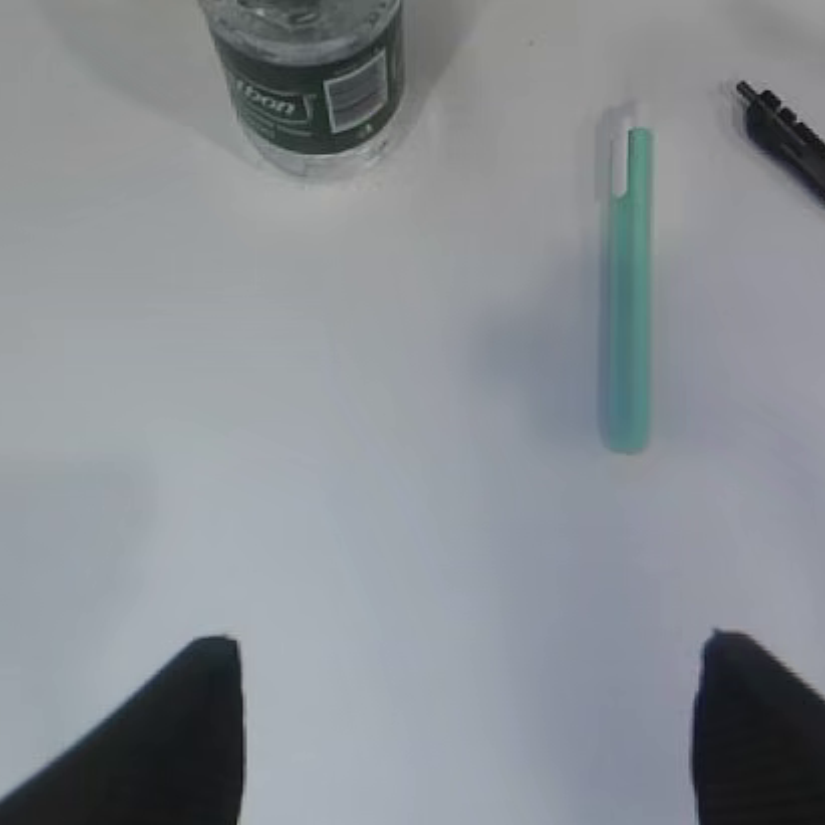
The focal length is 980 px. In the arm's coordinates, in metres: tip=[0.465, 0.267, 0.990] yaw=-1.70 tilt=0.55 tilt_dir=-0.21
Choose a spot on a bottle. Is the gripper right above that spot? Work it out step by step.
Bottle: at (314, 67)
Going straight down, the gripper lands at: (428, 655)
Error right in the image ≈ -0.037 m
Error up in the image ≈ 0.165 m
Image right, in the arm's axes = (cos(yaw), sin(yaw)) = (cos(-1.70), sin(-1.70)) = (-0.129, -0.992)
Image up, in the arm's axes = (-sin(yaw), cos(yaw)) = (0.992, -0.129)
Move = error right × image right + error up × image up = -0.037 × (-0.129, -0.992) + 0.165 × (0.992, -0.129) = (0.168, 0.015) m
New position = tip + move = (0.465, 0.267) + (0.168, 0.015) = (0.633, 0.282) m
Length of the move = √(0.168² + 0.015²) = 0.169 m
Lined up (within 0.02 m)? 0.169 ≥ 0.02, so no
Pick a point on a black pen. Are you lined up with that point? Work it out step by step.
Black pen: at (773, 127)
Going straight down, the gripper lands at: (428, 655)
Error right in the image ≈ 0.124 m
Error up in the image ≈ 0.190 m
Image right, in the arm's axes = (cos(yaw), sin(yaw)) = (cos(-1.70), sin(-1.70)) = (-0.129, -0.992)
Image up, in the arm's axes = (-sin(yaw), cos(yaw)) = (0.992, -0.129)
Move = error right × image right + error up × image up = 0.124 × (-0.129, -0.992) + 0.190 × (0.992, -0.129) = (0.172, -0.148) m
New position = tip + move = (0.465, 0.267) + (0.172, -0.148) = (0.637, 0.119) m
Length of the move = √(0.172² + (-0.148)²) = 0.227 m
Lined up (within 0.02 m)? 0.227 ≥ 0.02, so no
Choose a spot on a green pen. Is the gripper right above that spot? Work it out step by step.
Green pen: at (631, 310)
Going straight down, the gripper lands at: (428, 655)
Error right in the image ≈ 0.069 m
Error up in the image ≈ 0.119 m
Image right, in the arm's axes = (cos(yaw), sin(yaw)) = (cos(-1.70), sin(-1.70)) = (-0.129, -0.992)
Image up, in the arm's axes = (-sin(yaw), cos(yaw)) = (0.992, -0.129)
Move = error right × image right + error up × image up = 0.069 × (-0.129, -0.992) + 0.119 × (0.992, -0.129) = (0.109, -0.084) m
New position = tip + move = (0.465, 0.267) + (0.109, -0.084) = (0.574, 0.183) m
Length of the move = √(0.109² + (-0.084)²) = 0.138 m
Lined up (within 0.02 m)? 0.138 ≥ 0.02, so no
